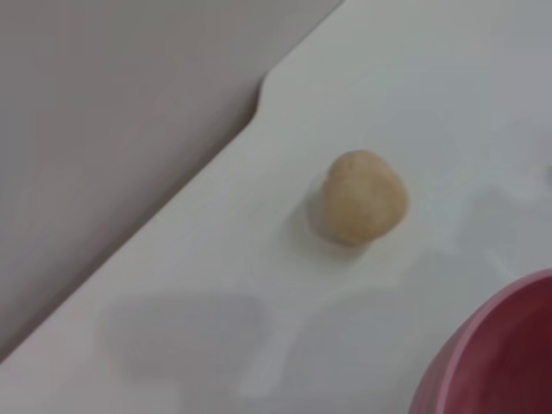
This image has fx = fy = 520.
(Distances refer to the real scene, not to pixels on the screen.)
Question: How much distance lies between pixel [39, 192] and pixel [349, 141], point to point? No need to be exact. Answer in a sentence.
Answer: My estimate is 229 mm.

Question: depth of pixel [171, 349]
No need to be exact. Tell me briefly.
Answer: Roughly 338 mm.

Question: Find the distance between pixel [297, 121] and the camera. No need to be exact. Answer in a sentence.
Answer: Pixel [297, 121] sits about 431 mm away.

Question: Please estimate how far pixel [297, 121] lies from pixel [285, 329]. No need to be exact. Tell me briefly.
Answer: Just about 175 mm.

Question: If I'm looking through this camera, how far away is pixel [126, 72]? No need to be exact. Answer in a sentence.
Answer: It's roughly 325 mm from the lens.

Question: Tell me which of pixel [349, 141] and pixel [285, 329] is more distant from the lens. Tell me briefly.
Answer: Pixel [349, 141].

